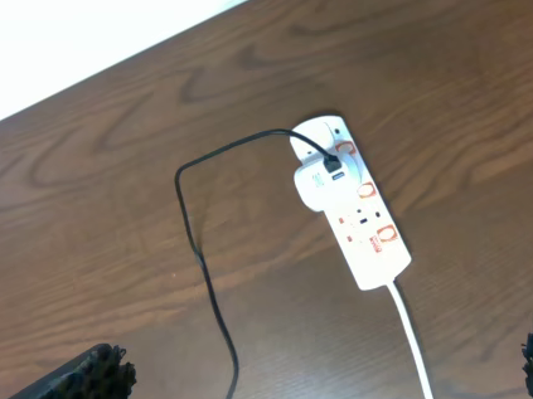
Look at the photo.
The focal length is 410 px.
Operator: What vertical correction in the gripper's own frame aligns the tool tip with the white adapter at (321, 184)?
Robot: 3.3 in down
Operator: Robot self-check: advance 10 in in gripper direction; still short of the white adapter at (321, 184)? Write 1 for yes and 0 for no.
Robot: 1
